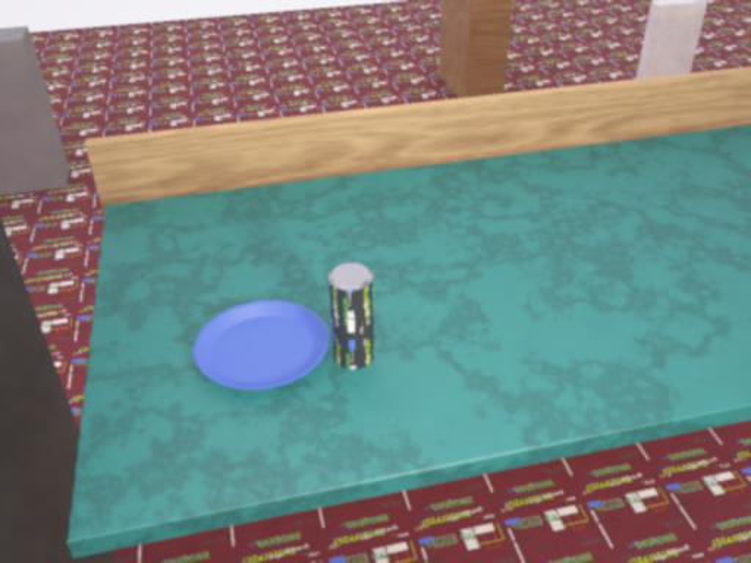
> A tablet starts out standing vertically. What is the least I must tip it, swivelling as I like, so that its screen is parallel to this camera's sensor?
37°.
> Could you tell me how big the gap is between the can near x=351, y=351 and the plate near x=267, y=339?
0.3 inches.
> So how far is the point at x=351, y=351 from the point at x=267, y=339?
5.2 inches.
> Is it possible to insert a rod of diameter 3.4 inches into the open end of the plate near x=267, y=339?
Yes.
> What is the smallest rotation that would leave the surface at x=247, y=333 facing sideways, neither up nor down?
90°.
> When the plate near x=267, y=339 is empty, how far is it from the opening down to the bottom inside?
0.4 inches.
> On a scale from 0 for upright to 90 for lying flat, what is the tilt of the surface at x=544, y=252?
90°.
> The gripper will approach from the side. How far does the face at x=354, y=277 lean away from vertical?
88°.
